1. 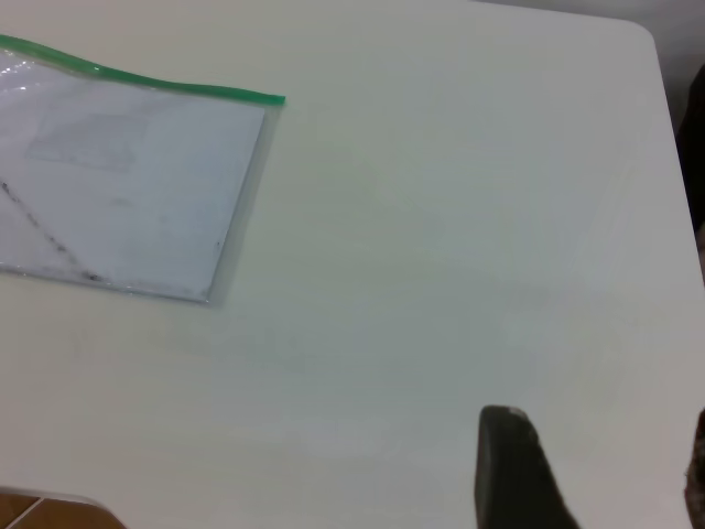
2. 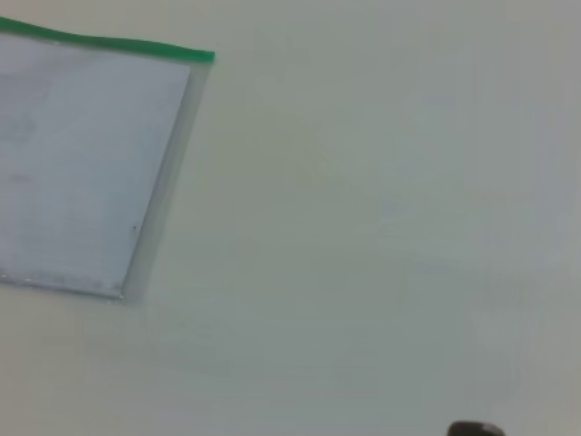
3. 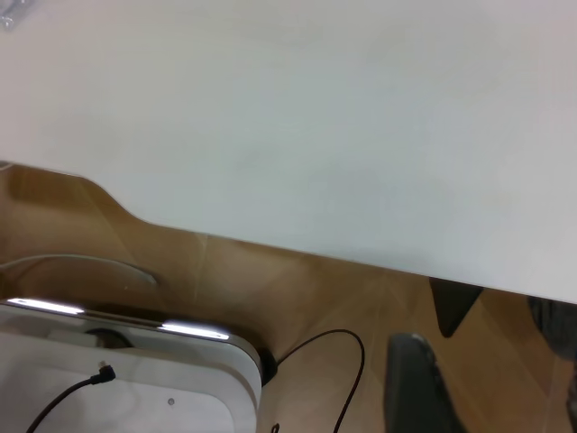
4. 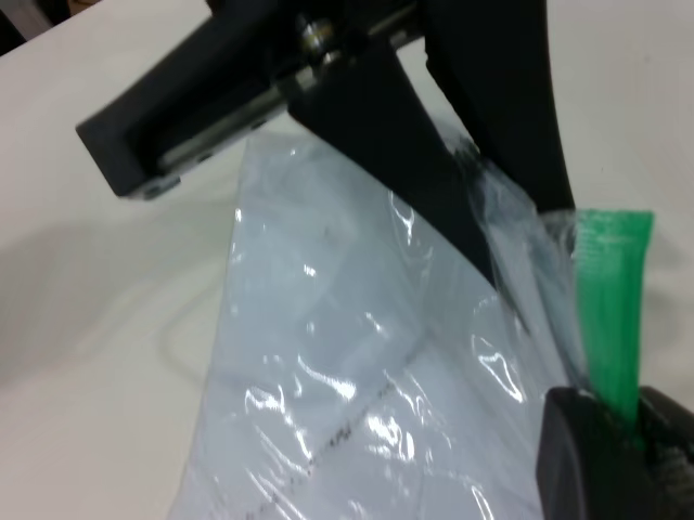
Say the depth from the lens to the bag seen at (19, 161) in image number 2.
about 57.6 cm
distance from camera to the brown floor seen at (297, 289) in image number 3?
about 117.7 cm
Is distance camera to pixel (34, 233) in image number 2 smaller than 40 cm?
no
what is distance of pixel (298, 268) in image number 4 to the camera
about 29.7 cm
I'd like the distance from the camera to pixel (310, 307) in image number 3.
about 118.0 cm
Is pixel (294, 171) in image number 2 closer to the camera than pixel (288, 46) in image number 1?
yes
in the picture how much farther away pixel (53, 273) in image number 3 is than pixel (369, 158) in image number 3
about 75.4 cm
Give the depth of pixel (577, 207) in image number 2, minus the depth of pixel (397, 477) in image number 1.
12.1 cm
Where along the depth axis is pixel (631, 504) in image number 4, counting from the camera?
about 9.0 cm
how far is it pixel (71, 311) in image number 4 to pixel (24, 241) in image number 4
about 7.1 cm
